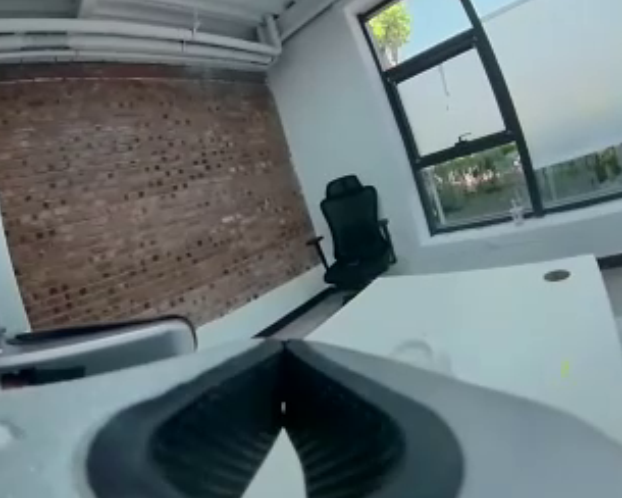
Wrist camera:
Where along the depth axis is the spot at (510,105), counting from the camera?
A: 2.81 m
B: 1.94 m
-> B
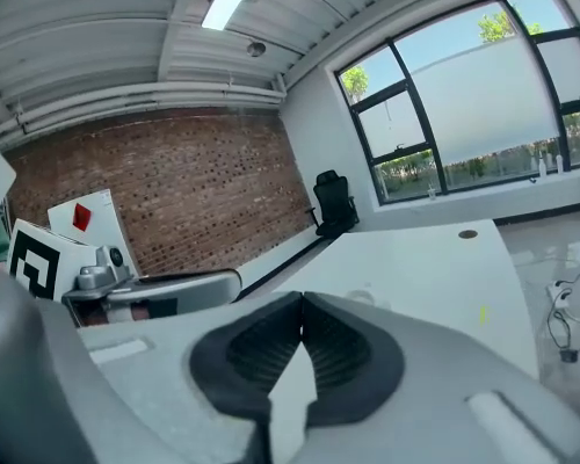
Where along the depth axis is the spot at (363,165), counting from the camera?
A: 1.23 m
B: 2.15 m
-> B
